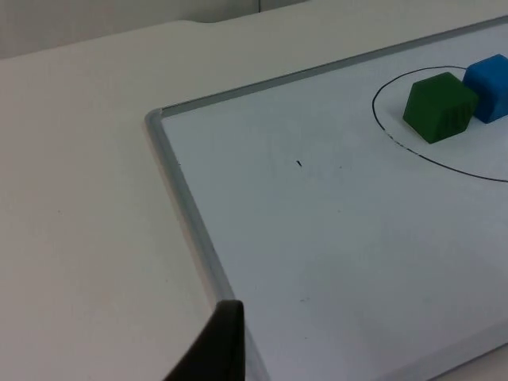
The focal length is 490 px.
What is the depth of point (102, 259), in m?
0.454
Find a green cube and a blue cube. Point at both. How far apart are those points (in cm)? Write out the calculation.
Green cube: pixel (441, 105), depth ~ 50.5 cm
Blue cube: pixel (486, 77), depth ~ 53.1 cm
Gap in the image plane ~ 6.7 cm
Depth gap = 53.1 - 50.5 = 2.6 cm
Total distance = sqrt(gap in the image plane**2 + depth gap**2) = sqrt(6.7**2 + 2.6**2) = 7.2 cm
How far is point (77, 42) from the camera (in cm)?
70.0
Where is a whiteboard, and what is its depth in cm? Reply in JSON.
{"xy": [357, 234], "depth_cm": 46.3}
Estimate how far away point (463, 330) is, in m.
0.399
